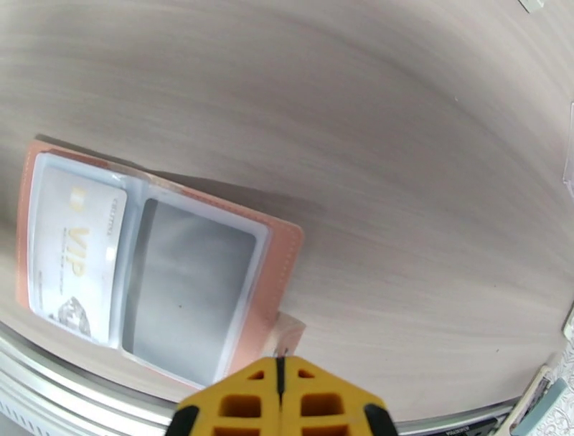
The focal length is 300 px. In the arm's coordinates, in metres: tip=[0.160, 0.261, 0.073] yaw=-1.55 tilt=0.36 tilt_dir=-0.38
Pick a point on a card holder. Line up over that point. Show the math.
Card holder: at (166, 273)
Spot straight below the gripper: (272, 299)
Error right in the picture ~ -0.054 m
Error up in the picture ~ 0.016 m
Picture right, in the arm's axes = (cos(yaw), sin(yaw)) = (cos(-1.55), sin(-1.55)) = (0.021, -1.000)
Picture up, in the arm's axes = (-sin(yaw), cos(yaw)) = (1.000, 0.021)
Move = error right * picture right + error up * picture up = -0.054 * (0.021, -1.000) + 0.016 * (1.000, 0.021) = (0.015, 0.054) m
Target = tip + move = (0.160, 0.261) + (0.015, 0.054) = (0.175, 0.315) m
Distance to move = sqrt(0.015**2 + 0.054**2) = 0.056 m
Already lined up (within 0.02 m)? 0.056 >= 0.02, so no
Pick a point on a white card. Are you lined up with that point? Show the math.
White card: at (80, 209)
Spot straight below the gripper: (272, 299)
Error right in the picture ~ -0.097 m
Error up in the picture ~ 0.051 m
Picture right, in the arm's axes = (cos(yaw), sin(yaw)) = (cos(-1.55), sin(-1.55)) = (0.021, -1.000)
Picture up, in the arm's axes = (-sin(yaw), cos(yaw)) = (1.000, 0.021)
Move = error right * picture right + error up * picture up = -0.097 * (0.021, -1.000) + 0.051 * (1.000, 0.021) = (0.049, 0.098) m
Target = tip + move = (0.160, 0.261) + (0.049, 0.098) = (0.209, 0.359) m
Distance to move = sqrt(0.049**2 + 0.098**2) = 0.110 m
Lined up (within 0.02 m)? 0.110 >= 0.02, so no
